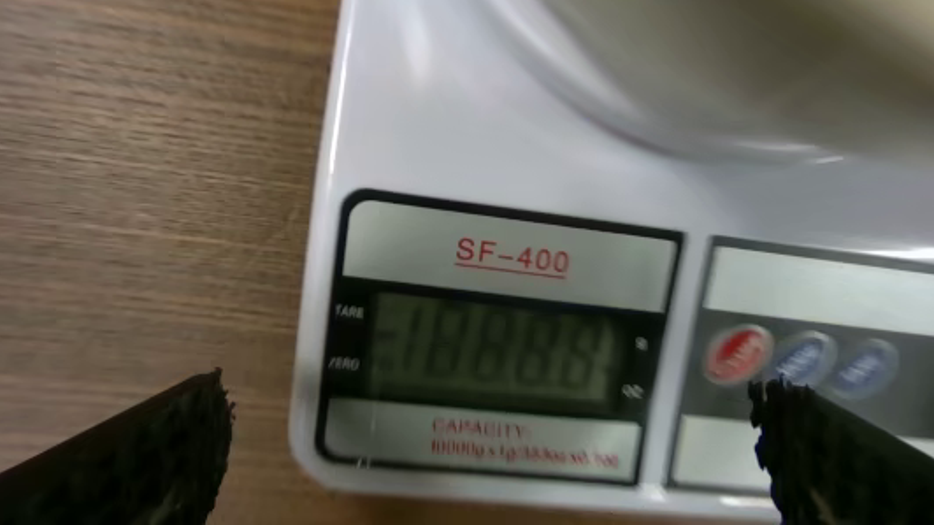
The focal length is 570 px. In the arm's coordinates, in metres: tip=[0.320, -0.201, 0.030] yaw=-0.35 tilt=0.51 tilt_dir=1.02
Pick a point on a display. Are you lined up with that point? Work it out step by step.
Display: pixel (460, 350)
Going straight down, the gripper lands at: (491, 382)
Error right in the image ≈ -0.007 m
Error up in the image ≈ 0.006 m
Image right, in the arm's axes = (cos(yaw), sin(yaw)) = (cos(-0.35), sin(-0.35)) = (0.939, -0.343)
Image up, in the arm's axes = (-sin(yaw), cos(yaw)) = (0.343, 0.939)
Move = error right · image right + error up · image up = -0.007 · (0.939, -0.343) + 0.006 · (0.343, 0.939) = (-0.005, 0.008) m
Target = tip + move = (0.320, -0.201) + (-0.005, 0.008) = (0.315, -0.193) m
Distance to move = √((-0.005)² + 0.008²) = 0.009 m
Lined up (within 0.02 m)? 0.009 < 0.02, so yes
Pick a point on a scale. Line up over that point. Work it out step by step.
Scale: pixel (566, 278)
Going straight down, the gripper lands at: (491, 382)
Error right in the image ≈ 0.015 m
Error up in the image ≈ 0.021 m
Image right, in the arm's axes = (cos(yaw), sin(yaw)) = (cos(-0.35), sin(-0.35)) = (0.939, -0.343)
Image up, in the arm's axes = (-sin(yaw), cos(yaw)) = (0.343, 0.939)
Move = error right · image right + error up · image up = 0.015 · (0.939, -0.343) + 0.021 · (0.343, 0.939) = (0.021, 0.015) m
Target = tip + move = (0.320, -0.201) + (0.021, 0.015) = (0.341, -0.186) m
Distance to move = √(0.021² + 0.015²) = 0.026 m
Lined up before the move (within 0.02 m)? 0.026 ≥ 0.02, so no
